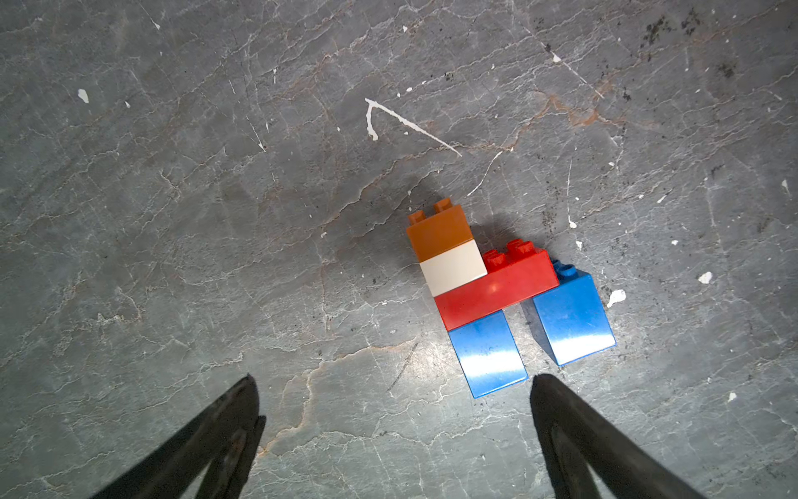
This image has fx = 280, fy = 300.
true length of the white square brick located at x=454, y=268 ... 3.1 centimeters
the blue square brick located at x=487, y=358 breadth ... 3.1 centimeters
measured distance the long red brick located at x=497, y=294 to the brown studded brick located at x=438, y=231 ... 4.4 centimeters
depth of the long red brick located at x=497, y=294 ... 14.7 centimeters
